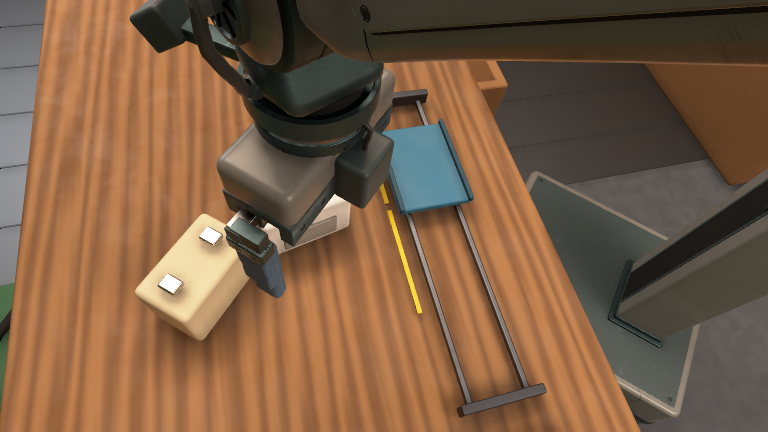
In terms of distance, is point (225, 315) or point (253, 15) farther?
point (225, 315)

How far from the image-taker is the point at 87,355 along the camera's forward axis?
1.499 ft

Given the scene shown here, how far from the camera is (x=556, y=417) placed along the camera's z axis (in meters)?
0.474

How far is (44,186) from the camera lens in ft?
1.771

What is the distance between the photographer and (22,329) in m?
0.462

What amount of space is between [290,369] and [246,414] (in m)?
0.056

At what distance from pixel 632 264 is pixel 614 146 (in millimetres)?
700

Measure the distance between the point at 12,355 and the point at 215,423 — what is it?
20.8cm

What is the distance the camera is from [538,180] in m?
1.270

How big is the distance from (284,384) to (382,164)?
0.297 metres

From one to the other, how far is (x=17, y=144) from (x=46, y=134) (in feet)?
3.732

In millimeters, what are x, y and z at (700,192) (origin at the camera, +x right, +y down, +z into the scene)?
(1109, -82, 1644)

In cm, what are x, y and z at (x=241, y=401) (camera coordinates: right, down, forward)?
(-13.7, 17.8, 45.1)

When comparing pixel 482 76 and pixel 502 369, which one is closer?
pixel 502 369

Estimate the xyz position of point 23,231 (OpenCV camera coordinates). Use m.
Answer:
(-0.394, 0.017, 0.512)

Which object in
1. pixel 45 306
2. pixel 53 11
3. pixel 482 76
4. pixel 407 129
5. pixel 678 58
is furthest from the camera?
pixel 482 76

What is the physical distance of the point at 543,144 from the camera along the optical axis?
166.9 centimetres

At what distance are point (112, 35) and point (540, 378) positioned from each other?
71.6 centimetres

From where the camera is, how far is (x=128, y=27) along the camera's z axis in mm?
675

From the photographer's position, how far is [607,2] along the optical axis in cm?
6.9

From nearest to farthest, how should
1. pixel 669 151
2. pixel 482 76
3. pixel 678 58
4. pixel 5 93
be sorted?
pixel 678 58 < pixel 482 76 < pixel 5 93 < pixel 669 151

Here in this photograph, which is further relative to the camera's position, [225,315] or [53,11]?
[53,11]

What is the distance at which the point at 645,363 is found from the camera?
1.051 meters
